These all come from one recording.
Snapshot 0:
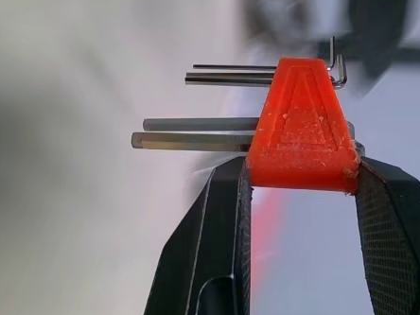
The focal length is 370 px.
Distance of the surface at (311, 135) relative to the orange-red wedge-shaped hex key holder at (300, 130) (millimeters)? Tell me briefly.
It's about 3 mm.
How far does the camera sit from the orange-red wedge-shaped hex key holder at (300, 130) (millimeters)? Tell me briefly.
Roughly 98 mm from the viewpoint.
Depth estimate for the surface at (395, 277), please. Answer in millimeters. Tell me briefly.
Around 66 mm.
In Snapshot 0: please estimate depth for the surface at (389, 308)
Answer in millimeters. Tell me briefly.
Looks like 69 mm.
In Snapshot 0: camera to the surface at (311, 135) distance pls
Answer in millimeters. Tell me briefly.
That's 97 mm.
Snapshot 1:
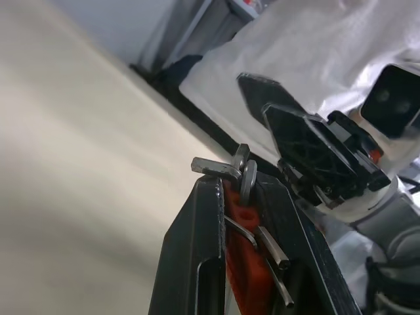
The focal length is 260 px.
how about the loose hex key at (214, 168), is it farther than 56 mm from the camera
Yes.
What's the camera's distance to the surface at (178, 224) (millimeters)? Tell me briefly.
Close to 68 mm.
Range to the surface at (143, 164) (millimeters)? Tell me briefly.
306 mm, roughly.
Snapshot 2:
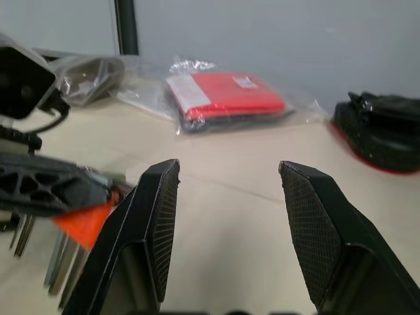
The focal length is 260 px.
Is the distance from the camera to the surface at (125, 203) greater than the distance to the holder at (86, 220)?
No.
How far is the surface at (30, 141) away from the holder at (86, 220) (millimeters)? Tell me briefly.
Roughly 86 mm.
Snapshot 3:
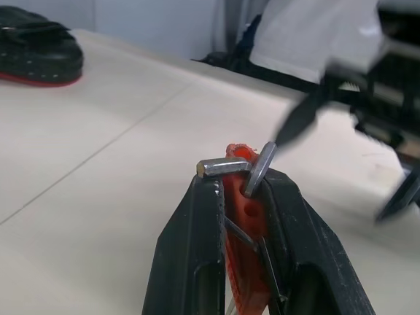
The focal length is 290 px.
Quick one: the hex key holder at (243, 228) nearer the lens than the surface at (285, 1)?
Yes.
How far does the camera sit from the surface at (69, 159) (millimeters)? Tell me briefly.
Roughly 308 mm from the viewpoint.
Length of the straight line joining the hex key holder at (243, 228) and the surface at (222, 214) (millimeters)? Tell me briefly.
Approximately 13 mm.
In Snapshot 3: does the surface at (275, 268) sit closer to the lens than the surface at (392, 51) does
Yes.
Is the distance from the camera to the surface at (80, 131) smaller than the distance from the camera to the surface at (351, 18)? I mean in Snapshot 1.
Yes.
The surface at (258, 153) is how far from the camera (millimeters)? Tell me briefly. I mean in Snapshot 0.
I'd say 95 mm.
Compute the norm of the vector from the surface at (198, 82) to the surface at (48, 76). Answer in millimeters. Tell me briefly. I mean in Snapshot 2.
Close to 393 mm.
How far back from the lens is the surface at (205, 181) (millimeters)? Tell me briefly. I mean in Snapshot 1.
It's roughly 84 mm from the lens.
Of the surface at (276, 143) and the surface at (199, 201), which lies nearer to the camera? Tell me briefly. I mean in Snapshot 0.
The surface at (199, 201), it seems.
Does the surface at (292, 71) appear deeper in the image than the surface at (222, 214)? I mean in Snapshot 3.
Yes.
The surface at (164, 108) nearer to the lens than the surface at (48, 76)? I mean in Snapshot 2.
No.
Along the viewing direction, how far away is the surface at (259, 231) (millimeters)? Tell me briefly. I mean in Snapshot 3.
77 mm, roughly.
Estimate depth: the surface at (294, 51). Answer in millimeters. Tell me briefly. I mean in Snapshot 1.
Its depth is about 514 mm.
